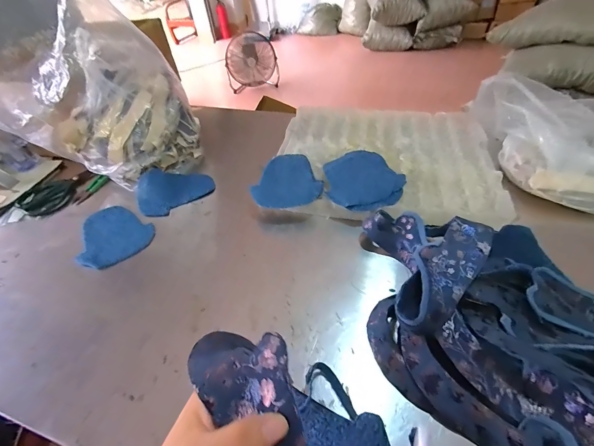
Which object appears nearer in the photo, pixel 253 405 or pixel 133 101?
pixel 253 405

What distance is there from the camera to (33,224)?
2.064ft

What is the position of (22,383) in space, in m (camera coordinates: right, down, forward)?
(-0.362, 0.211, 0.397)

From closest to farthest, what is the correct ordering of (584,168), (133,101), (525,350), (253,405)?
(253,405) < (525,350) < (584,168) < (133,101)

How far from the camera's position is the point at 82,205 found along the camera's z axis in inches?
25.81

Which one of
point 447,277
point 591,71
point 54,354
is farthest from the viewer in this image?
point 591,71

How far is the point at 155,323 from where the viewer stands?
440 mm

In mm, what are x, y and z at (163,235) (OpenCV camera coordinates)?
(-250, 24, 566)

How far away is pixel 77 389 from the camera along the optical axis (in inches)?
15.08

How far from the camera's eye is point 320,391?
35.8 cm

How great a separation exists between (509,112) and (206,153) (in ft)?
2.277

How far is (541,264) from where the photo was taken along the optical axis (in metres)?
0.420

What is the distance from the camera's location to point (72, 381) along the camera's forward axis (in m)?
0.390

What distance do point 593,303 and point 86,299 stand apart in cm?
73.0

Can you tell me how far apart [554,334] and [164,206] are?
2.117 ft

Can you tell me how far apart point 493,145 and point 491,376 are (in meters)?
0.597

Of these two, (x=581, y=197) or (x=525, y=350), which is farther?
(x=581, y=197)

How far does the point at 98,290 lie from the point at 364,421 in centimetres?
45.1

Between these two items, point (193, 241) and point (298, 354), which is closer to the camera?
point (298, 354)

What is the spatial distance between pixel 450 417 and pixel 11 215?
864 millimetres

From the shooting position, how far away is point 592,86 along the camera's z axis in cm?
185.7

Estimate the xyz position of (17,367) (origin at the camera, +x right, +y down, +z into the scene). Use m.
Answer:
(-0.385, 0.199, 0.415)

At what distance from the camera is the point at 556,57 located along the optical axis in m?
1.950
